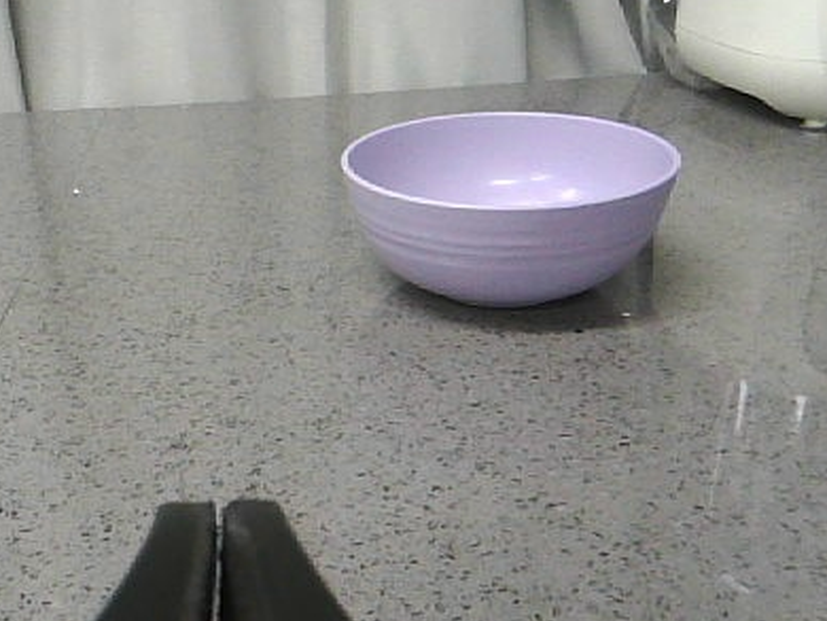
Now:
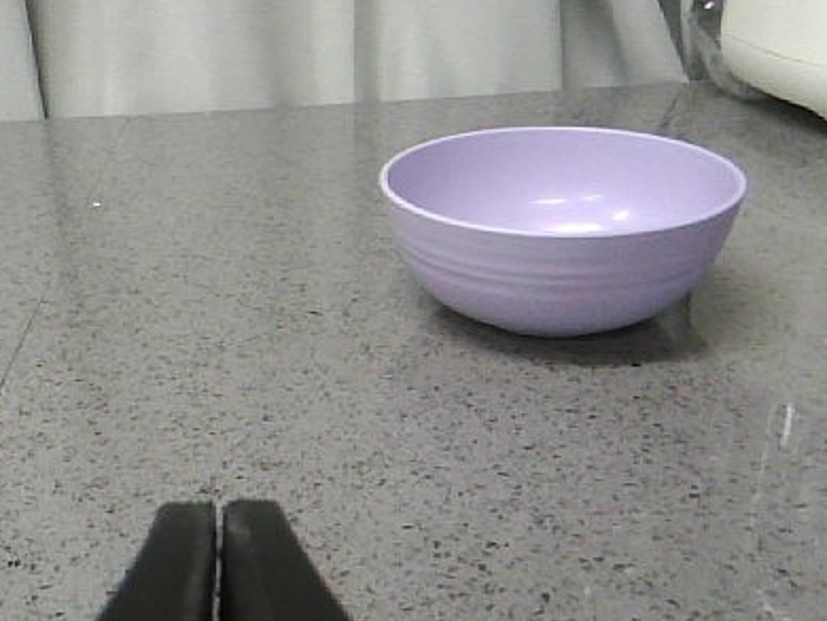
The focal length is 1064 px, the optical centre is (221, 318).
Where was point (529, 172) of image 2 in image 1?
[483, 155]
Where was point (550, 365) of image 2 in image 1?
[499, 332]
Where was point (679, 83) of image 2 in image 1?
[638, 75]
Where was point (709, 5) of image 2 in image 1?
[666, 0]
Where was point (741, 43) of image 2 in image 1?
[693, 35]
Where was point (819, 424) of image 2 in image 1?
[744, 381]
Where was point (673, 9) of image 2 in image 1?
[632, 4]
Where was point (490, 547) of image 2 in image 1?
[435, 490]
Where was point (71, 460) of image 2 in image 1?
[49, 421]
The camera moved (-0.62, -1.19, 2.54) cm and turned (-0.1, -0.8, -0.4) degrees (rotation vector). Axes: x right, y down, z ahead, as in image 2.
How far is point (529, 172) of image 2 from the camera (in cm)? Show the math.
In image 1: (483, 155)
Lens distortion: small
Corrected for the turn = (483, 155) rotated by (0.1, 0.8, 0.4) degrees = (500, 154)
Shift in x = 500 - 529 = -29 px
Pixels from centre = 500 - 221 = 279 px
Depth = (focal length × move right - pixels from centre × move ahead) / shift = (1064 × (-0.62) - 279 × 2.54) / (-29) = (-659.68 - 708.66) / (-29) = -1368.34 / (-29) = 47.2 cm
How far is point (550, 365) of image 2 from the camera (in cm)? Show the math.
In image 1: (499, 332)
Lens distortion: small
Corrected for the turn = (499, 332) rotated by (0.1, 0.8, 0.4) degrees = (515, 332)
Shift in x = 515 - 550 = -35 px
Pixels from centre = 515 - 221 = 294 px
Depth = (focal length × move right - pixels from centre × move ahead) / shift = (1064 × (-0.62) - 294 × 2.54) / (-35) = (-659.68 - 746.76) / (-35) = -1406.44 / (-35) = 40.2 cm
